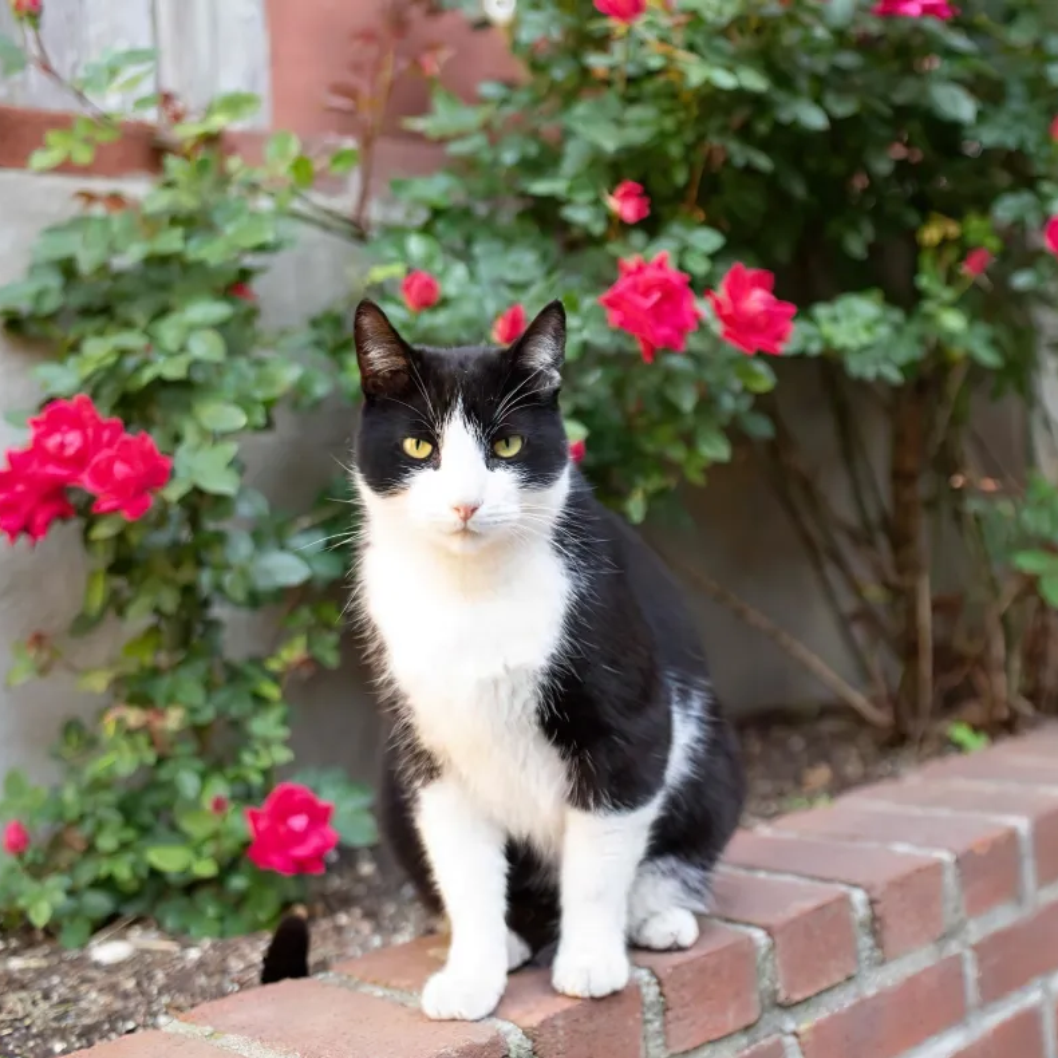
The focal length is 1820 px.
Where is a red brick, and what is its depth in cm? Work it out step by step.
Location: (924, 830)
Edges: (782, 818), (1021, 872)
Span in the image = sqrt((1021 - 782)^2 + (872 - 818)^2) = 245 px
Physical span: about 16.9 cm
Depth = focal length * physical span / span in the image = 1820 * 16.9 / 245 = 125.5 cm
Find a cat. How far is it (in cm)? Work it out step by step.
Location: (525, 676)
Edges: (367, 300), (603, 995)
Span in the image = sqrt((603 - 367)^2 + (995 - 300)^2) = 734 px
Physical span: about 39.7 cm
Depth = focal length * physical span / span in the image = 1820 * 39.7 / 734 = 98.4 cm
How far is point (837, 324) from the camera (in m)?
1.39
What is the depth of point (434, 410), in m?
0.96
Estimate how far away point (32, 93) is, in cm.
131.5
